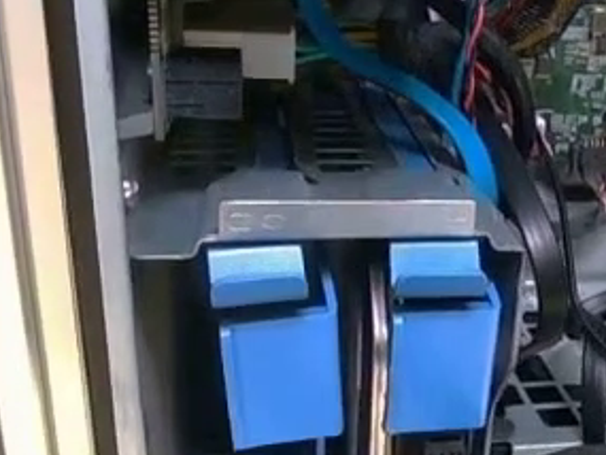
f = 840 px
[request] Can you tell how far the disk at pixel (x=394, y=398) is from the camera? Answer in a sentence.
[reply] The distance between the lens and the disk at pixel (x=394, y=398) is 15.6 centimeters.
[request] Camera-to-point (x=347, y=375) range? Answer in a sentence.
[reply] Relative to the camera, point (x=347, y=375) sits at a depth of 16.5 centimeters.
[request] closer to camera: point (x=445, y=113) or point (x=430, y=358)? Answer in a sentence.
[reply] From the camera's viewpoint, the closer of point (x=445, y=113) and point (x=430, y=358) is point (x=430, y=358).
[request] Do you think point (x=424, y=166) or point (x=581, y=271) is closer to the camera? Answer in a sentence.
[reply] Between point (x=424, y=166) and point (x=581, y=271), the one that comes first in depth is point (x=424, y=166).
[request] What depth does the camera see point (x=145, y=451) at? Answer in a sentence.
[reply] The distance from the camera to point (x=145, y=451) comes out to 14.4 centimeters.
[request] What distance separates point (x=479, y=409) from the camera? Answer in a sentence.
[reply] Relative to the camera, point (x=479, y=409) sits at a depth of 15.9 centimeters.
